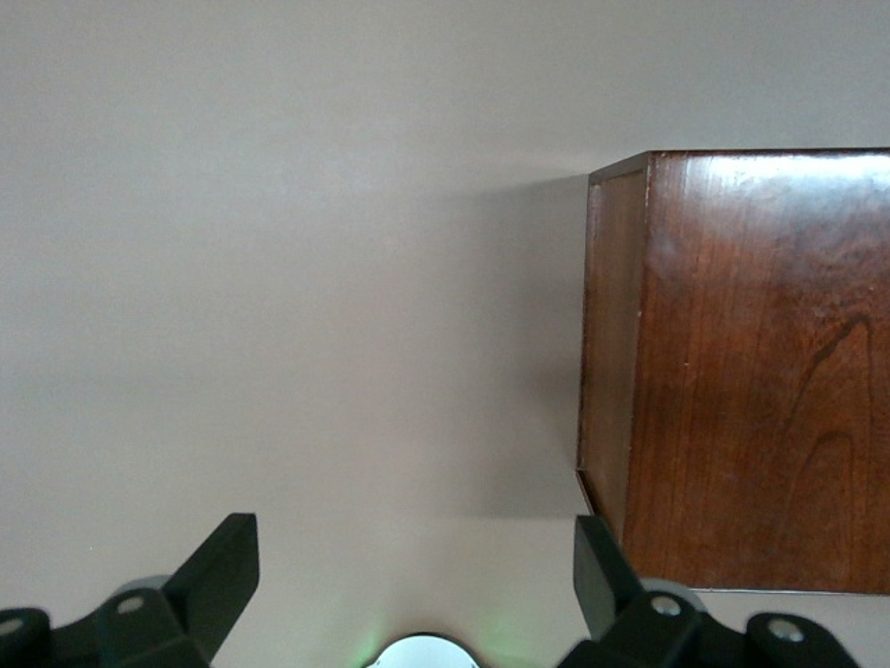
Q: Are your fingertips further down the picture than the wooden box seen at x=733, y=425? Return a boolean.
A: true
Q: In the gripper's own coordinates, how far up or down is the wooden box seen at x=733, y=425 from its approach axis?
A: down: 2.4 cm
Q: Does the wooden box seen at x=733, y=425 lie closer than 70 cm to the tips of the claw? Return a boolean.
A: true
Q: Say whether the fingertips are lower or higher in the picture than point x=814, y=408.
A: lower
